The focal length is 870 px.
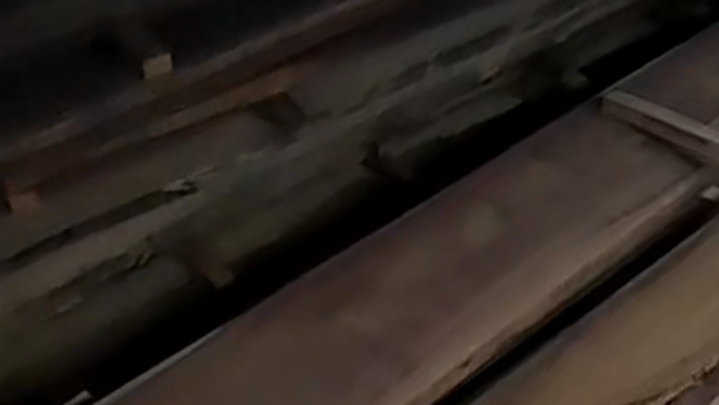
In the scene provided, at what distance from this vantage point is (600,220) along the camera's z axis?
3.574 feet

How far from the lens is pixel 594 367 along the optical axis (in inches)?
34.44

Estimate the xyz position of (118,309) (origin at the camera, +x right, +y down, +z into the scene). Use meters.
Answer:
(-0.330, 0.152, 1.235)

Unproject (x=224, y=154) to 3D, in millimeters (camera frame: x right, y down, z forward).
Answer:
(-166, -57, 1129)

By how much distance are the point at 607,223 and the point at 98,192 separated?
2.053 ft

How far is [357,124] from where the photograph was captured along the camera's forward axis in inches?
52.32

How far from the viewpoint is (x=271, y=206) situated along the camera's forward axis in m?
1.30

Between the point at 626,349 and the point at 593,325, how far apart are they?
0.08 metres

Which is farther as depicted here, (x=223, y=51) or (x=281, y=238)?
(x=281, y=238)

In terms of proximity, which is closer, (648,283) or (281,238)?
(648,283)

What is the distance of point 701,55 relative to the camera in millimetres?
1436

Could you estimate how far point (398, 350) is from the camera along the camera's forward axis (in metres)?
0.95

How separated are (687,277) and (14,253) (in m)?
0.79

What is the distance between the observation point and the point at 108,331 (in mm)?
1248

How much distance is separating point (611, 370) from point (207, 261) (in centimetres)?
63.5

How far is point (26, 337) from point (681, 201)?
2.921 ft

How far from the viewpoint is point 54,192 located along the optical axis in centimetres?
104.2

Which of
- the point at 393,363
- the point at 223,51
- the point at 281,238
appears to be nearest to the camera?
the point at 393,363

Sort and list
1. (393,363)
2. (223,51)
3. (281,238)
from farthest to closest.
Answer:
(281,238) > (223,51) > (393,363)

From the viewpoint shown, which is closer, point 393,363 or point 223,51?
point 393,363

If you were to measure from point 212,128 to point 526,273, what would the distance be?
42.7 cm

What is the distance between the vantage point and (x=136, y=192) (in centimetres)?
110.4

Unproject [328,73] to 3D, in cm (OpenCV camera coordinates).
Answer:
(-3.8, -16.8, 118.8)
